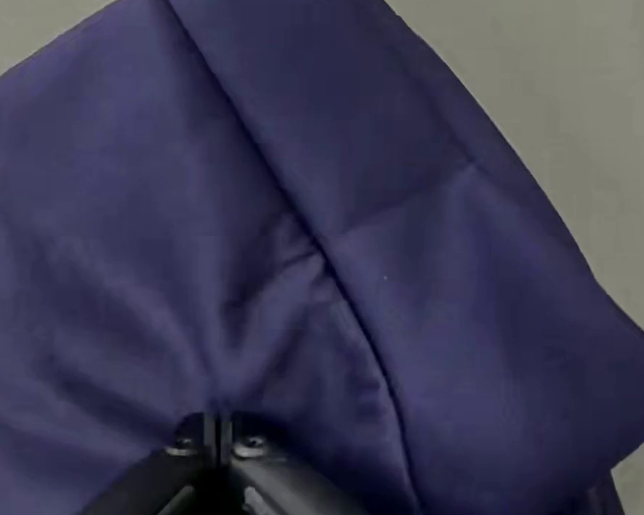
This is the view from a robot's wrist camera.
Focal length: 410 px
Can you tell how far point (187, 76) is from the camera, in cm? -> 13.0cm
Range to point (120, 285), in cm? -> 11.8cm
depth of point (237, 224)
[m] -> 0.116m
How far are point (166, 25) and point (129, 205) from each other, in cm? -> 7.6cm
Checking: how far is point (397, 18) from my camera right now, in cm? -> 14.0cm
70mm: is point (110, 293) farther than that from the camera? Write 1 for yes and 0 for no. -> 1
